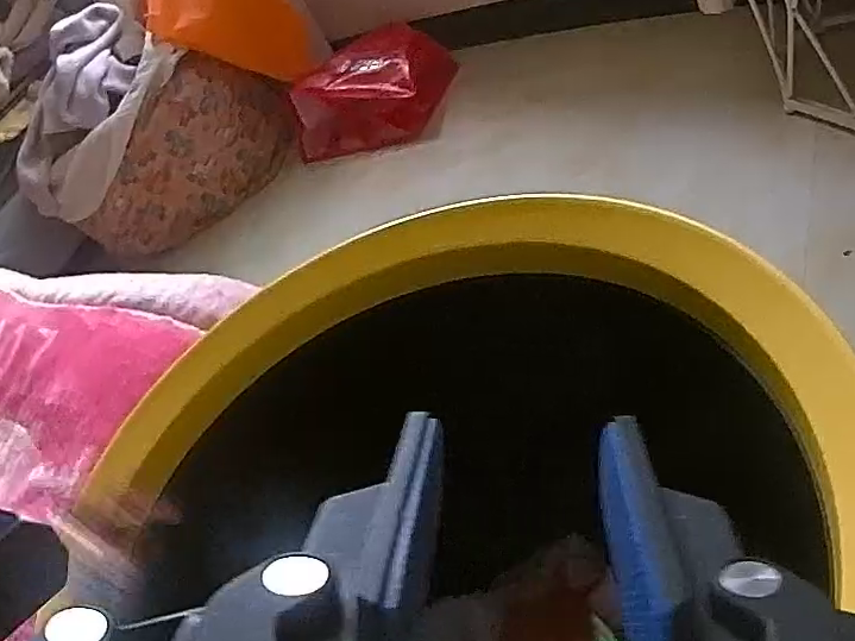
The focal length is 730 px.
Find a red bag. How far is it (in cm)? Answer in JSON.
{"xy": [378, 90], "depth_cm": 144.2}
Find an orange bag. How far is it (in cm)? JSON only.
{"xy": [206, 0], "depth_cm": 136.5}
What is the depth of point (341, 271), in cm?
27.6
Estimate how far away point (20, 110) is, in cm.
151.5
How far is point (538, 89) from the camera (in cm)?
140.0
